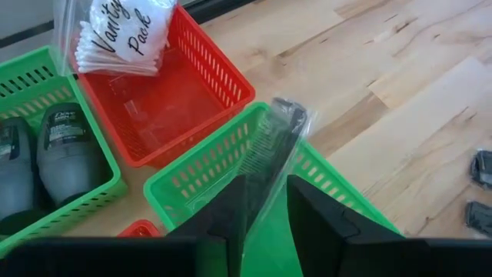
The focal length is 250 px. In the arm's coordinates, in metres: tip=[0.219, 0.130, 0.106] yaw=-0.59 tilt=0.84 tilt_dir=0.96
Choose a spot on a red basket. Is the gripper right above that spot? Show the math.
Red basket: pixel (177, 100)
Going straight down, the gripper lands at: (256, 228)
Error right in the image ~ -0.083 m
Error up in the image ~ 0.127 m
Image right, in the arm's axes = (cos(yaw), sin(yaw)) = (cos(-0.59), sin(-0.59)) = (0.831, -0.556)
Image up, in the arm's axes = (-sin(yaw), cos(yaw)) = (0.556, 0.831)
Move = error right * image right + error up * image up = -0.083 * (0.831, -0.556) + 0.127 * (0.556, 0.831) = (0.002, 0.152) m
Target = tip + move = (0.219, 0.130) + (0.002, 0.152) = (0.221, 0.282) m
Length of the move = sqrt(0.002**2 + 0.152**2) = 0.152 m
Lined up (within 0.02 m)? 0.152 >= 0.02, so no
